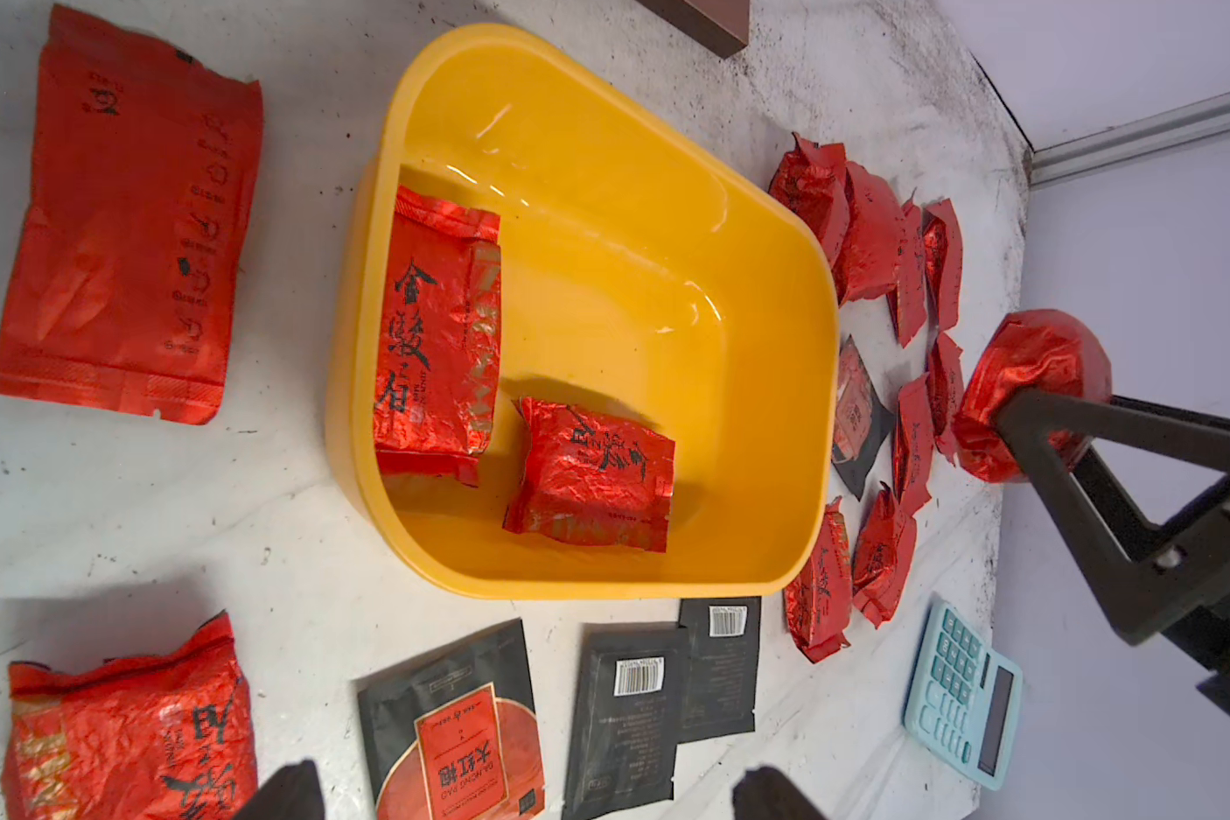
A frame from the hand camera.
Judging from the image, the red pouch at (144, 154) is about 4.0 in long.
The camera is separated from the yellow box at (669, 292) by 12.4 in.
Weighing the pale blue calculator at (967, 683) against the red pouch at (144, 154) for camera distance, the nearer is the red pouch.
